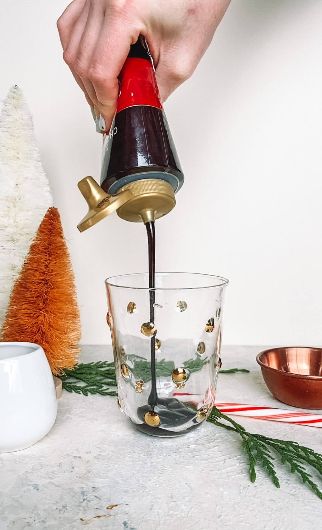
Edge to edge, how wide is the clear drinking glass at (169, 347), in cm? roughly 7.5 centimeters
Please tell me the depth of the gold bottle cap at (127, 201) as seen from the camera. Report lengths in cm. 40.1 centimeters, roughly.
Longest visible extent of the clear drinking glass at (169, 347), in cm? Somewhere around 11.4 centimeters.
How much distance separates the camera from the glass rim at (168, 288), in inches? Approximately 16.0 inches.
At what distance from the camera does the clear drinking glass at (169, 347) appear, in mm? 412 millimeters, roughly.
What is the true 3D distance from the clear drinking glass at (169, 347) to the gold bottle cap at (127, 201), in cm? It's about 10.8 centimeters.
